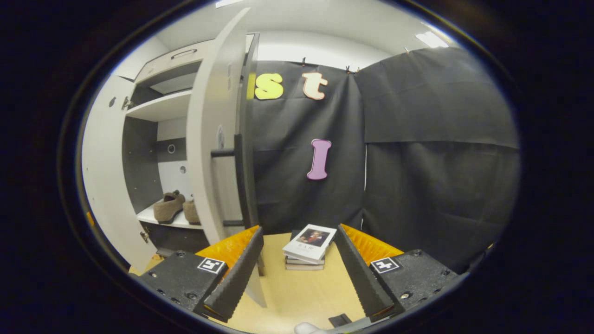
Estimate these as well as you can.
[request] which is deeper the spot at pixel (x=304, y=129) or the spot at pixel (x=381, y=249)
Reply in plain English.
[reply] That would be the spot at pixel (x=304, y=129).
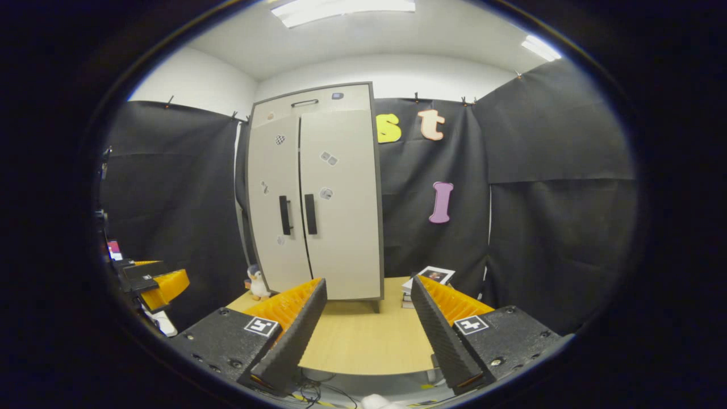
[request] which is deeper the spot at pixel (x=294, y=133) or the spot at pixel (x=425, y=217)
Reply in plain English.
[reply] That would be the spot at pixel (x=425, y=217).
